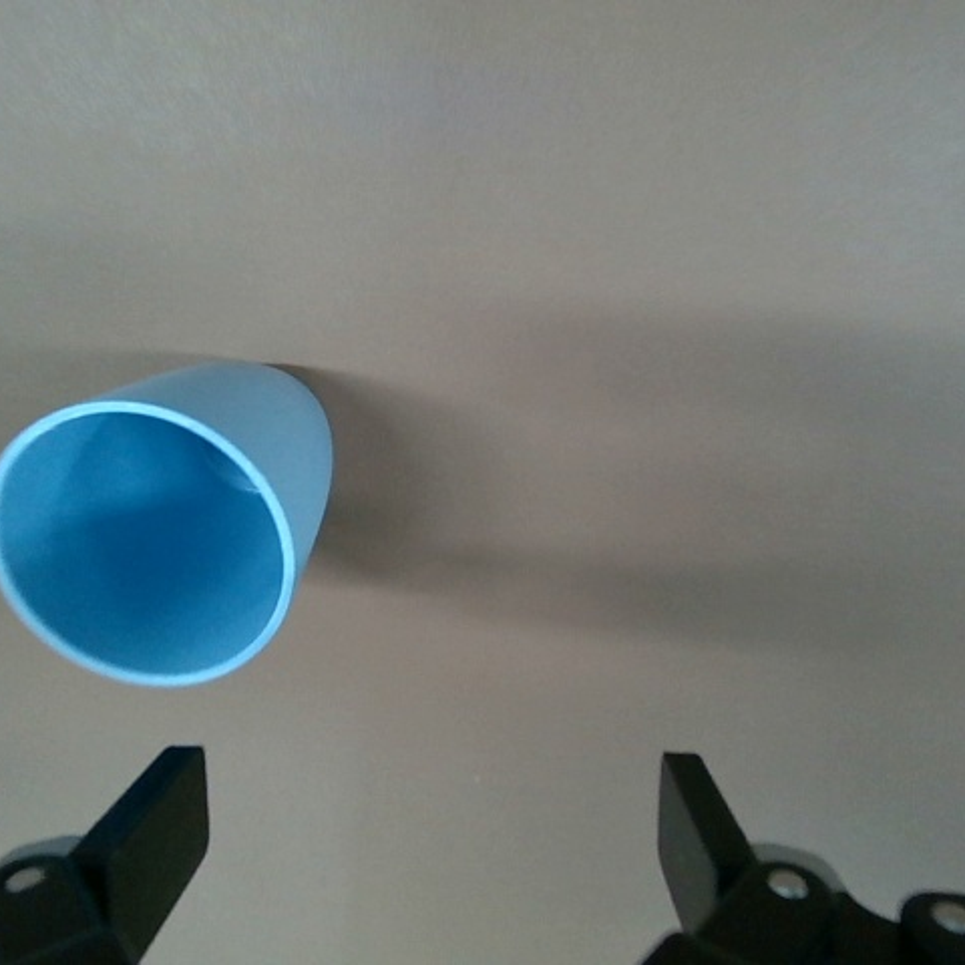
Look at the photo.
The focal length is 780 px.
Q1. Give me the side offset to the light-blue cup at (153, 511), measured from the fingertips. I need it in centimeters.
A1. left: 10.1 centimeters

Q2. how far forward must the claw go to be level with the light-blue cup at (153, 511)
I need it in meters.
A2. roughly 0.101 meters

